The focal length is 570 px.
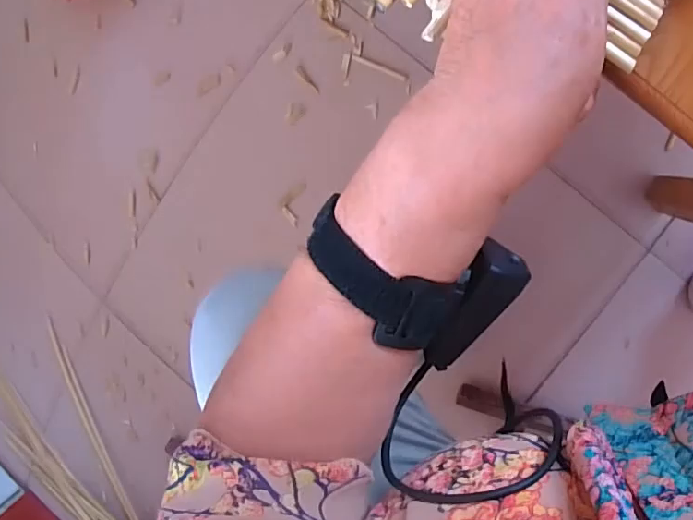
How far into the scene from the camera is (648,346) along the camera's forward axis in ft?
2.340

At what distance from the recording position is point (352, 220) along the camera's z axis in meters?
0.240

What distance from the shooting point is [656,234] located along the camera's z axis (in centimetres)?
70.7

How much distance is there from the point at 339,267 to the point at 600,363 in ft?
2.070

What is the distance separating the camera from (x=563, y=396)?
0.747 metres

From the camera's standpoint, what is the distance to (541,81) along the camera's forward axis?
0.690ft

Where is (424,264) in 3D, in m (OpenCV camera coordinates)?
(0.032, 0.002, 0.234)

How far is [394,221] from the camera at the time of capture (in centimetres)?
22.8

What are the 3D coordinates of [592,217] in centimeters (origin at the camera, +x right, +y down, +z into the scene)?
(40.1, -6.5, 86.7)

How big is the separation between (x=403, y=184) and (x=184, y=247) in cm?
65.5

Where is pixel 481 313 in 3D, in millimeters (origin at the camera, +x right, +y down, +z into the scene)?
(68, 28, 286)

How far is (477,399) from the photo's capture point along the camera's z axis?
768 mm

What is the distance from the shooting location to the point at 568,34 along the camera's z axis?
0.212 metres

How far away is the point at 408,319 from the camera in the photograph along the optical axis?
0.245m
